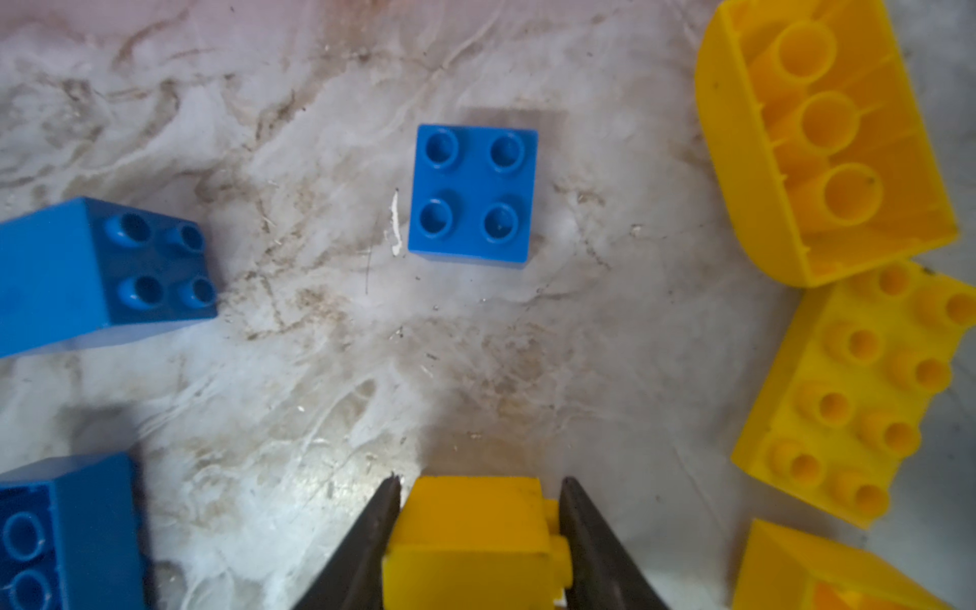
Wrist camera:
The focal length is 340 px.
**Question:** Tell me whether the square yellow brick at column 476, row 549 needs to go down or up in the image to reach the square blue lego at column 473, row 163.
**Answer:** up

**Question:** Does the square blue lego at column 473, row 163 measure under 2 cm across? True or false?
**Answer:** false

